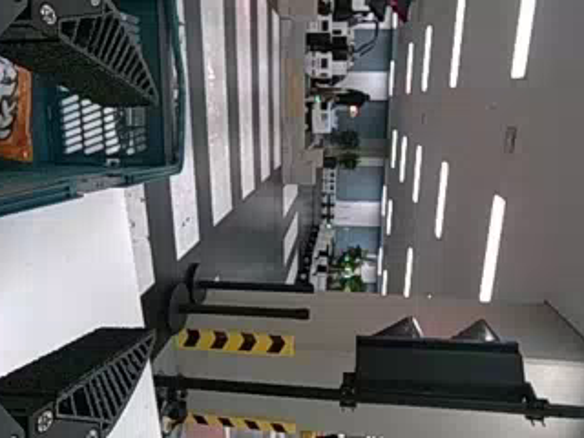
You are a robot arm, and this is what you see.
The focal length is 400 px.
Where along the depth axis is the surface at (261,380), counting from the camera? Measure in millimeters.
Roughly 2632mm.
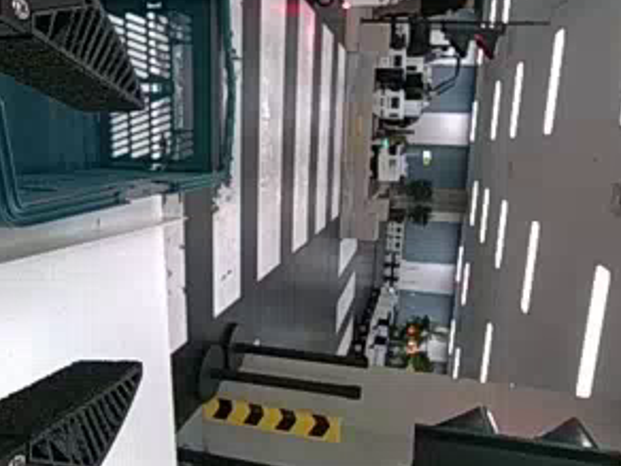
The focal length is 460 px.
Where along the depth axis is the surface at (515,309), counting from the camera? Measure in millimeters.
Roughly 6733mm.
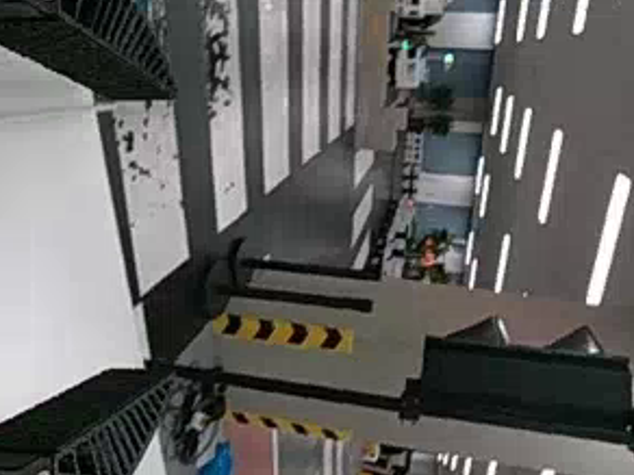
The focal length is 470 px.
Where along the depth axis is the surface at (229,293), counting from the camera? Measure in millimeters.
Roughly 2598mm.
